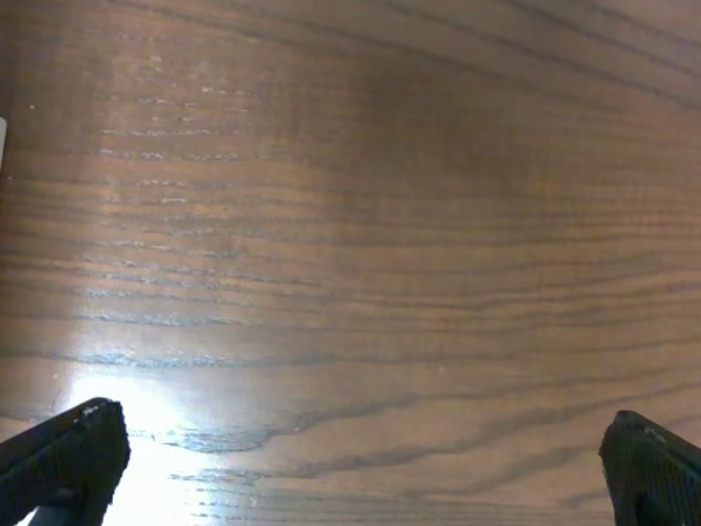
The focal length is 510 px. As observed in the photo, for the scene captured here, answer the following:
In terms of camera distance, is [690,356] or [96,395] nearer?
[96,395]

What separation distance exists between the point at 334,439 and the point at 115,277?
0.119m

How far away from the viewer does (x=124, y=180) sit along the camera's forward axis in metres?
0.215

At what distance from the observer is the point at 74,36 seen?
0.689 feet

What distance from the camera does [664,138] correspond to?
24.3cm

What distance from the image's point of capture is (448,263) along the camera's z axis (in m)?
0.233

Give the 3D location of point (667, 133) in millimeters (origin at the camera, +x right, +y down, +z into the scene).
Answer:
(155, -63, 243)

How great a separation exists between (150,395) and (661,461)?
7.82 inches

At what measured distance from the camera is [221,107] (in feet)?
0.716

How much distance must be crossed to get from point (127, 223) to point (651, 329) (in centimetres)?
25.1

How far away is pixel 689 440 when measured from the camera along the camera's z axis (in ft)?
0.830

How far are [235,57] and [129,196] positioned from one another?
7.5 cm

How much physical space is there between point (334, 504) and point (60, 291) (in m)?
0.152

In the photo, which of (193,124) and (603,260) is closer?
(193,124)

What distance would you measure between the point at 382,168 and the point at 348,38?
59 mm

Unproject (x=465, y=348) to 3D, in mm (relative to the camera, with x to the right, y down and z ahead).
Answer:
(54, 40, 236)

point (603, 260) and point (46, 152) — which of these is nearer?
point (46, 152)

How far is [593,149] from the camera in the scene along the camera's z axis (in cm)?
23.9

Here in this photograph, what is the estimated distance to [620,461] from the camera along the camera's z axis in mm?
88

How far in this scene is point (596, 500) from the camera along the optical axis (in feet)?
0.814

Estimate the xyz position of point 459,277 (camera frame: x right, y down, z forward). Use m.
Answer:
(0.050, 0.007, 0.234)
